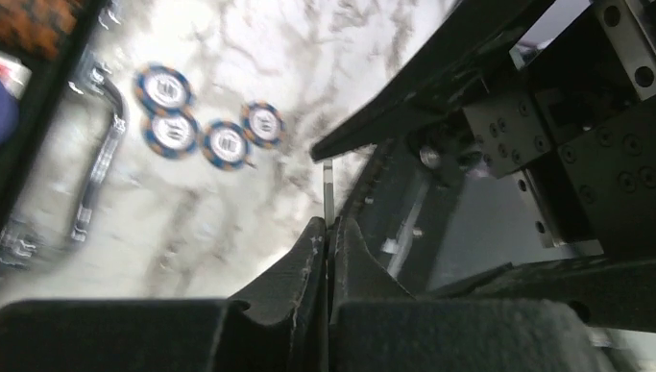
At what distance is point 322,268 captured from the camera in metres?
0.100

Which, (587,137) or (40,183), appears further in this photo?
(40,183)

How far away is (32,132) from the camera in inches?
8.58

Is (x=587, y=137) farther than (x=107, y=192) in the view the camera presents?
No

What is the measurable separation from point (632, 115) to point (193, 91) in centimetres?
29.1

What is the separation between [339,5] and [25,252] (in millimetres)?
371

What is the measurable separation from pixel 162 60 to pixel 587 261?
301 mm

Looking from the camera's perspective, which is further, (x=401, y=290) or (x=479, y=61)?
(x=479, y=61)

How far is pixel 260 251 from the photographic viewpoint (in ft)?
1.105

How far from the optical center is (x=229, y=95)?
1.129 feet

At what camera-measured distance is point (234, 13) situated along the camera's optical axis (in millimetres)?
363

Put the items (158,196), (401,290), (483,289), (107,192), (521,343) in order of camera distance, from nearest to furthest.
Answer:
(521,343) → (401,290) → (483,289) → (107,192) → (158,196)

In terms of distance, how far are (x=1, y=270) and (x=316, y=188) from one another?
0.233 metres

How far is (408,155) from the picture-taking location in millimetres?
477

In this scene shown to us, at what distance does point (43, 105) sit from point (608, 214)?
0.262 metres

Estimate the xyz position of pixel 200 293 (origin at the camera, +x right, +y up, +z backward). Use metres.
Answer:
(-0.089, -0.075, -0.300)

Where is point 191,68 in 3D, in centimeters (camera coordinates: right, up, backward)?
(-10.5, 9.1, -32.6)

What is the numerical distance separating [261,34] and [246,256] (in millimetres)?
198

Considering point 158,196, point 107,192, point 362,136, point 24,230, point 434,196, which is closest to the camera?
point 362,136

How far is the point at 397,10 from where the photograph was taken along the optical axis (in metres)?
0.526

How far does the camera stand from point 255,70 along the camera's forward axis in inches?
14.41

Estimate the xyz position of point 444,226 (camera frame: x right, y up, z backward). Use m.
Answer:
(0.141, -0.049, -0.496)

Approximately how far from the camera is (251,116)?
35.3 centimetres
